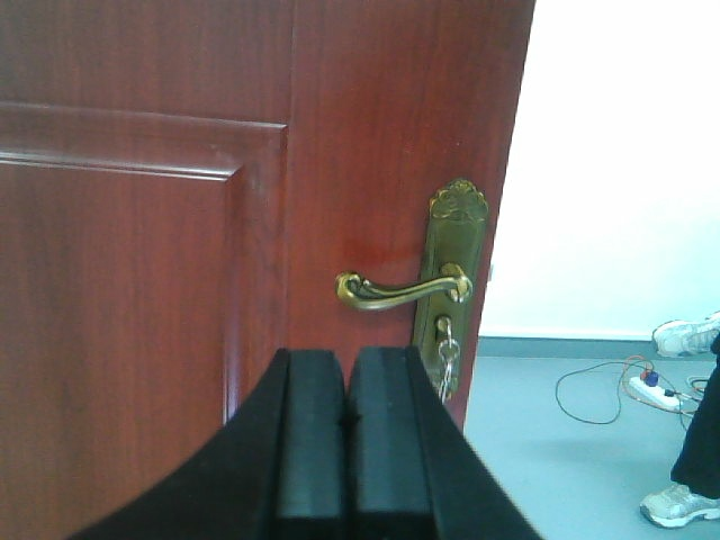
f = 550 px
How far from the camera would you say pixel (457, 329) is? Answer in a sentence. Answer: The camera is separated from pixel (457, 329) by 53.5 centimeters.
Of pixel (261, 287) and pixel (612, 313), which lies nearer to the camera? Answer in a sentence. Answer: Of pixel (261, 287) and pixel (612, 313), the lower depth value goes to pixel (261, 287).
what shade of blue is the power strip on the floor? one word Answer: White
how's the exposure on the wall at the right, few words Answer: Overexposed, nearly pure white
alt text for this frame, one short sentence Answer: A dark gripper in front of a reddish-brown wooden door with a brass handle and keys in the lock.
